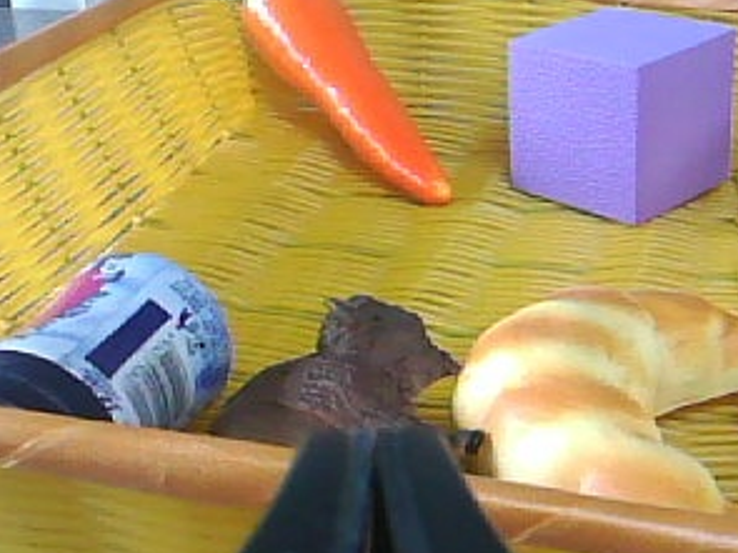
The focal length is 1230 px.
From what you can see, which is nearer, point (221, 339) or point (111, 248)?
point (221, 339)

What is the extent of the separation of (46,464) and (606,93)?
28.2cm

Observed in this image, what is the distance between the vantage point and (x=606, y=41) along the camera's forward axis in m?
0.447

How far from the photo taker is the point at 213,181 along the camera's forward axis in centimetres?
48.2

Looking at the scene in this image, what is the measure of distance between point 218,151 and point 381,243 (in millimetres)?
103

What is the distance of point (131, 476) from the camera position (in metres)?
0.198

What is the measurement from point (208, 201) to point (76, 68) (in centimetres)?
7.0

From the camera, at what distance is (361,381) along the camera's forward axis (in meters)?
0.293

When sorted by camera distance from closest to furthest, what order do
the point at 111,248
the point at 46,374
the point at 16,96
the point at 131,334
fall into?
1. the point at 46,374
2. the point at 131,334
3. the point at 16,96
4. the point at 111,248

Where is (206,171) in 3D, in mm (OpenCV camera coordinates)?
(-65, -42, 489)

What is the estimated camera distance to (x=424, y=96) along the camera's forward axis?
1.783 ft

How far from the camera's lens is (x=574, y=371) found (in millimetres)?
288

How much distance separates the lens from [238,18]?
53.4cm

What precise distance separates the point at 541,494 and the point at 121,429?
68 millimetres

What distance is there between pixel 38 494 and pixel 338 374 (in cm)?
9.4

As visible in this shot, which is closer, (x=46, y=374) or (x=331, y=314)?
(x=46, y=374)

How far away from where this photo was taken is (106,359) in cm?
26.9

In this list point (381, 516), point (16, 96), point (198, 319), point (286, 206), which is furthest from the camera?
point (286, 206)

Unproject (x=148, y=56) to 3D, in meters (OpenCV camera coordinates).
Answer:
(-0.087, -0.087, 0.481)

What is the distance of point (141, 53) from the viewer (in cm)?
47.8

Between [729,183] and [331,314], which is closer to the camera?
[331,314]

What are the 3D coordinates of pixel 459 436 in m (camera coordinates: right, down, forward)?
(0.021, 0.037, 0.287)
